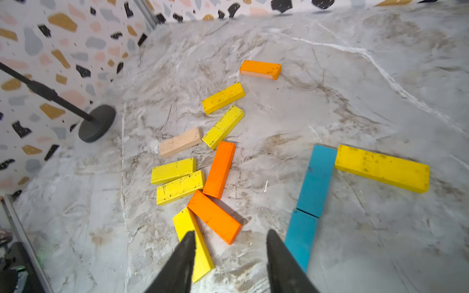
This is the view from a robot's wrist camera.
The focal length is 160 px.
How far forward must the end effector still travel before its fingertips come level with the yellow block near (x=382, y=168)? 10.5 cm.
how far ahead of the gripper tips is the plain beige block near (x=181, y=141) along its axis 23.3 cm.
gripper to the plain beige block near (x=181, y=141): go left or go right? Left.
